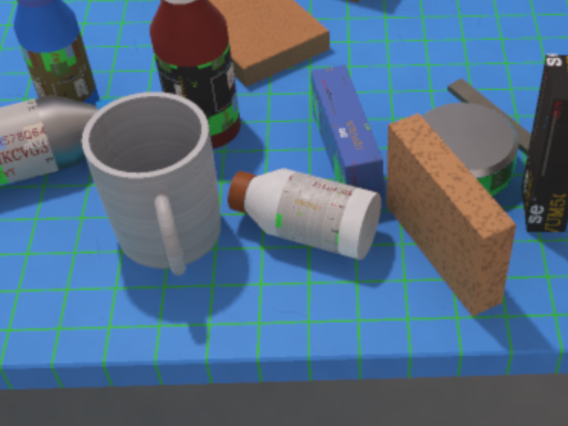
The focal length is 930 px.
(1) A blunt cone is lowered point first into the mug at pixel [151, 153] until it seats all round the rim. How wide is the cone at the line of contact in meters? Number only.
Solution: 0.08
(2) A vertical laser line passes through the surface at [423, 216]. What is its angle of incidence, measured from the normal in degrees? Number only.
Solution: 90
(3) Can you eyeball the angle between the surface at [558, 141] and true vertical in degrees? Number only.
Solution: 0
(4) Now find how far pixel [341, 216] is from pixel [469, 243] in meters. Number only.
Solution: 0.10
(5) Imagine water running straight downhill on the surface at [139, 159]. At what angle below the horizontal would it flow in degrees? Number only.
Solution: 88
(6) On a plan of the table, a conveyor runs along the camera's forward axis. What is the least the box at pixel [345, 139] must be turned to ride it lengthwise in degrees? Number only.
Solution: 8
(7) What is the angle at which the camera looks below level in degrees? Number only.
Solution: 47
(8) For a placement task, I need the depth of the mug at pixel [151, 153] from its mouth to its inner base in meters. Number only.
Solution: 0.09
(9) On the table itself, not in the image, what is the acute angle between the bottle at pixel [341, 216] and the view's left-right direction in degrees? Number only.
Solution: 23
